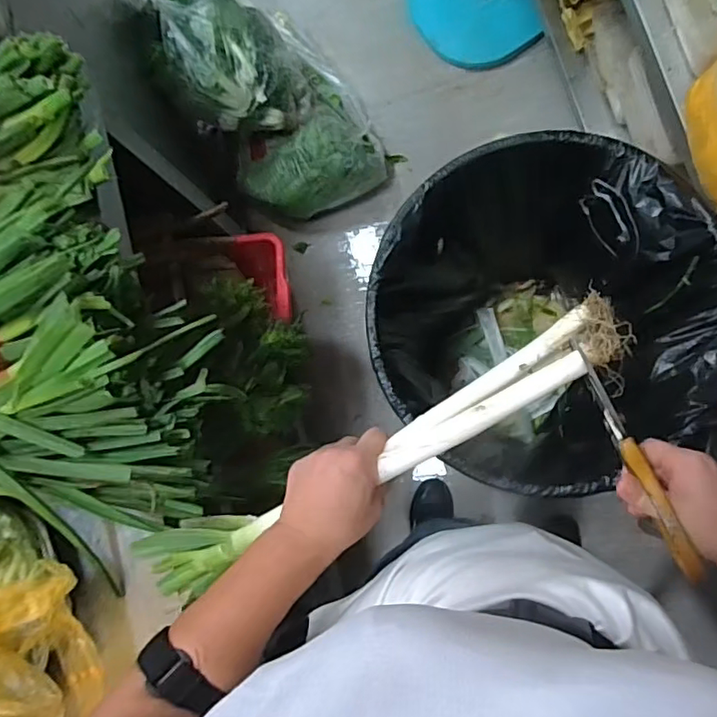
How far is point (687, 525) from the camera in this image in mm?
352

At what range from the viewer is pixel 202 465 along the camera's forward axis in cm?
70.9

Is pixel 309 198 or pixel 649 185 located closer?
pixel 649 185

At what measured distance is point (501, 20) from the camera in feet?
5.288

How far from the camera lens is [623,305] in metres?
0.771

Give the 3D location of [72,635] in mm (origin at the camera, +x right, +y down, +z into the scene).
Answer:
(-292, 299, 636)

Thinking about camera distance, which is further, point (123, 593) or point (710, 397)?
point (123, 593)

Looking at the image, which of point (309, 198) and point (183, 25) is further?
point (309, 198)

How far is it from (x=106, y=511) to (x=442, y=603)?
1.473ft

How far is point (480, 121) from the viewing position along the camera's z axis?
63.34 inches

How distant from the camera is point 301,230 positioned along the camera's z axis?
5.494 ft

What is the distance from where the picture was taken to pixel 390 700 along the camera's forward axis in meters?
0.203

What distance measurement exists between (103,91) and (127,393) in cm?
83.2

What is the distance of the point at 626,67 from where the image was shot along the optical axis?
108.9 centimetres

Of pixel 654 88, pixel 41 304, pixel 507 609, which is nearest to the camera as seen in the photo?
pixel 507 609

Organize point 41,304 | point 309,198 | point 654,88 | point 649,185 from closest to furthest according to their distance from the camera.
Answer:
1. point 41,304
2. point 649,185
3. point 654,88
4. point 309,198

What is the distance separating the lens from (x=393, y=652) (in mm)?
220

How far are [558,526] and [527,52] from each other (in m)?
1.340

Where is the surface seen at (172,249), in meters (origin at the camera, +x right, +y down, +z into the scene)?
(-0.349, -0.210, 1.212)

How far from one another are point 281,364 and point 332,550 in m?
0.611

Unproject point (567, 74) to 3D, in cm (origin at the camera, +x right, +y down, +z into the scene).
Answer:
(54.7, -71.9, 137.8)

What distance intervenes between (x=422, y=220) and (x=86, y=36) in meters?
0.831

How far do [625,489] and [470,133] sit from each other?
145.7 cm
